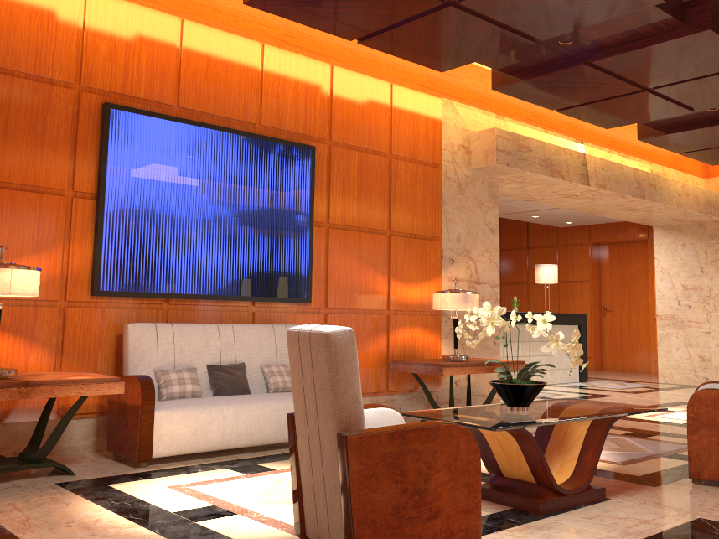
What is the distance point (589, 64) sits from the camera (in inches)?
258

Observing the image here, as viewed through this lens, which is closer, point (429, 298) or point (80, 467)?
point (80, 467)

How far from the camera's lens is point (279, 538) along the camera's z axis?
345 cm

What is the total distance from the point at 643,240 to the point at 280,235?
10584mm

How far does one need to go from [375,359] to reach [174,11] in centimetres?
368

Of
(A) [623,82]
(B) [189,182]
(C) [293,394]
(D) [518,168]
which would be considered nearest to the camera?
(C) [293,394]

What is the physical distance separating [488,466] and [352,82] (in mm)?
4270

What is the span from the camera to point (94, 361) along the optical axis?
5.51 metres

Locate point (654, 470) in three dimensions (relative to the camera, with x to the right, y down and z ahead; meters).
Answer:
(2.02, 1.37, 5.13)

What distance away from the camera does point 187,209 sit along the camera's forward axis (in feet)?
19.6

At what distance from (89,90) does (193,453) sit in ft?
9.21

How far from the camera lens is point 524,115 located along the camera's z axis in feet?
30.1

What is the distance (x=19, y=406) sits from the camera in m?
5.16

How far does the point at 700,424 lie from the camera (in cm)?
466

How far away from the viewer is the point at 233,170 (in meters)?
6.28

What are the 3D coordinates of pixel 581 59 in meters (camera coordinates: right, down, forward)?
(1.98, -1.87, 6.51)

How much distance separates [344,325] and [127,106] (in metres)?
2.81

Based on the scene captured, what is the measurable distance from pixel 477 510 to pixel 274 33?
5037 millimetres

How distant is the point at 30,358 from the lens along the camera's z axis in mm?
5217

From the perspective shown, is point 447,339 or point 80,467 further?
point 447,339

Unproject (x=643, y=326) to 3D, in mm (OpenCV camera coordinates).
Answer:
(5758, 1153, 15068)

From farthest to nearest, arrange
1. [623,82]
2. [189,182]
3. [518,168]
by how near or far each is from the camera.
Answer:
[518,168] > [623,82] > [189,182]

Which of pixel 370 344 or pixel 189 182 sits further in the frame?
pixel 370 344
